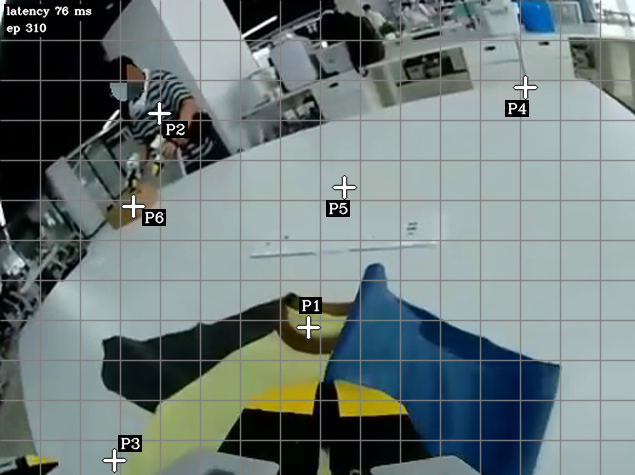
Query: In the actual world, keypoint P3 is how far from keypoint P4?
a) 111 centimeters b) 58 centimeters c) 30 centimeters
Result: a
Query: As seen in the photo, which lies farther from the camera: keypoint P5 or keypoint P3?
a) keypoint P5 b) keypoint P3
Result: a
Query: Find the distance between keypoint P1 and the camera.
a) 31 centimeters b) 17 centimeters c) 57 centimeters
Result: a
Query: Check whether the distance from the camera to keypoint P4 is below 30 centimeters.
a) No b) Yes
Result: a
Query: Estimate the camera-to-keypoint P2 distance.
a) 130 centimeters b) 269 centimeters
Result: a
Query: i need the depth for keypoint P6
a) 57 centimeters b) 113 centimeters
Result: b
